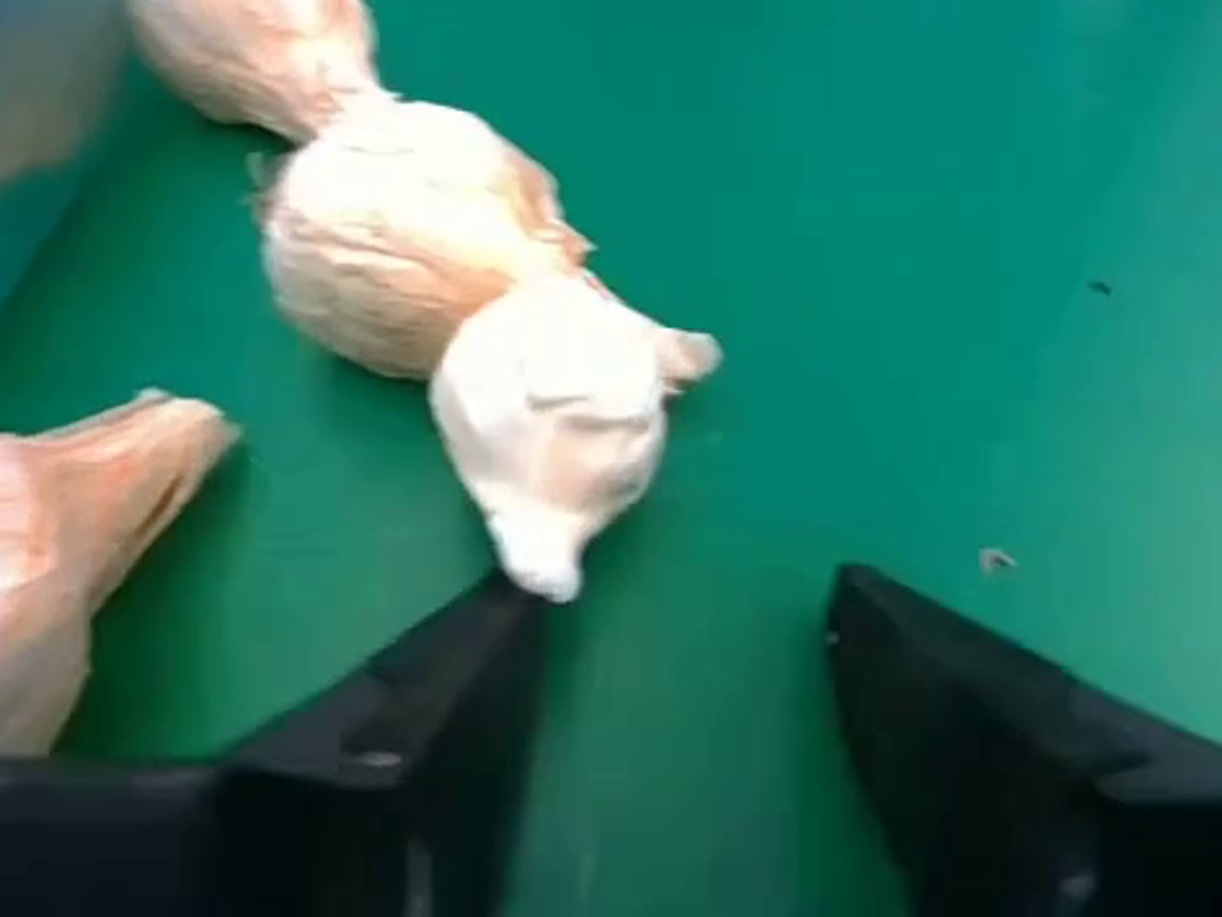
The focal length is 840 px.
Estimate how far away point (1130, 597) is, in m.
0.119
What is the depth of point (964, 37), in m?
0.214
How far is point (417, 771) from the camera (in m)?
0.062
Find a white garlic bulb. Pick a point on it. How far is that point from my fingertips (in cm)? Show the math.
Where the fingertips would meet: pixel (671, 607), depth ≈ 11.0 cm
White garlic bulb: pixel (262, 50), depth ≈ 15.4 cm
Forward = object depth - fingertip depth = 15.4 - 11.0 = 4.4 cm
Right of the fingertips ≈ -7.2 cm
Down from the fingertips ≈ -9.5 cm
Distance = √(forward² + right² + down²) = √(4.4² + (-7.2)² + (-9.5)²) = 12.7 cm
